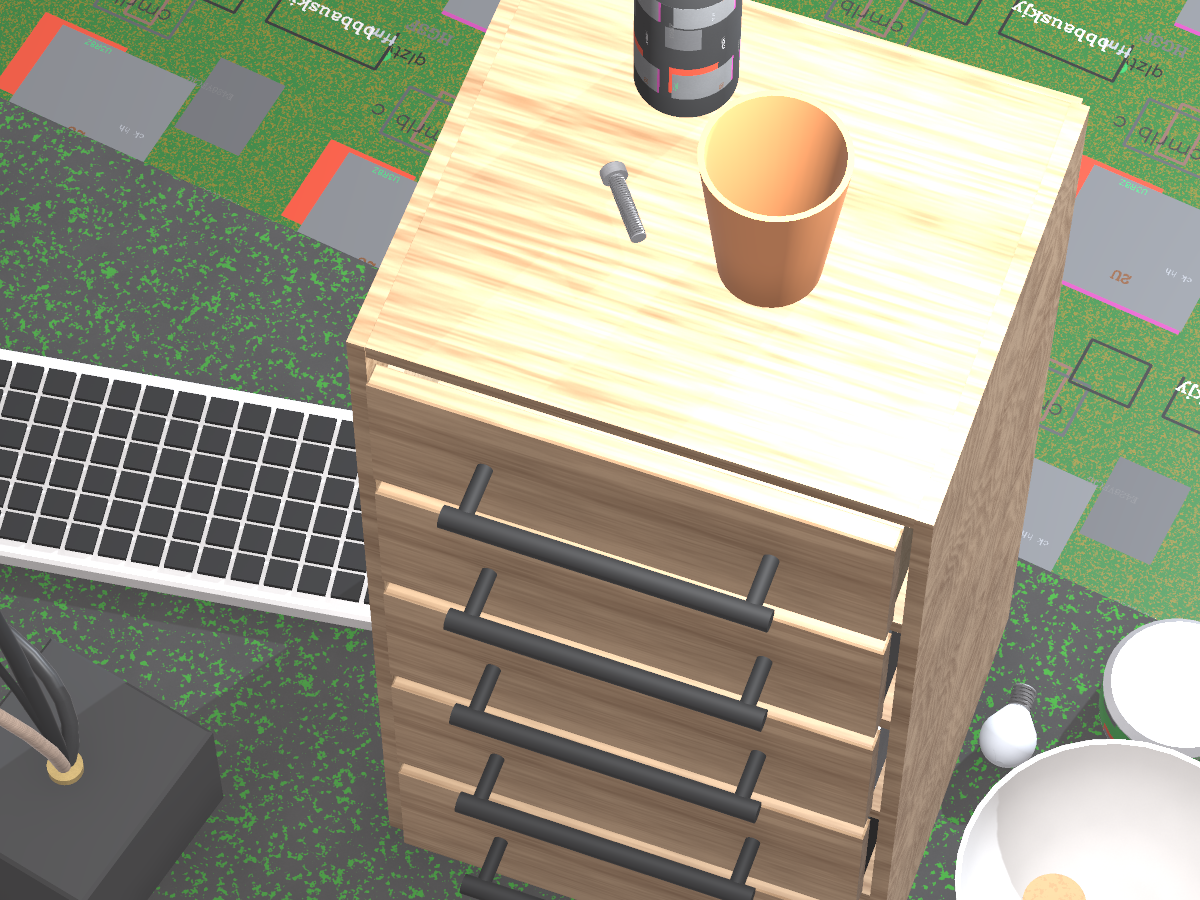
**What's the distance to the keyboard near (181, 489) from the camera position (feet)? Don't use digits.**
Nine feet.

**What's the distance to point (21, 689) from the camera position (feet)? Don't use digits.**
Eight feet.

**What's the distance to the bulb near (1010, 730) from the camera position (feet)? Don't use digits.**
Eight feet.

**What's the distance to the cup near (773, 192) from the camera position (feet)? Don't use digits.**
Seven feet.

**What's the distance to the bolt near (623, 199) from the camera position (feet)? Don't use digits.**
Seven feet.

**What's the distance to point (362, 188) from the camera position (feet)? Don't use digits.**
Twelve feet.

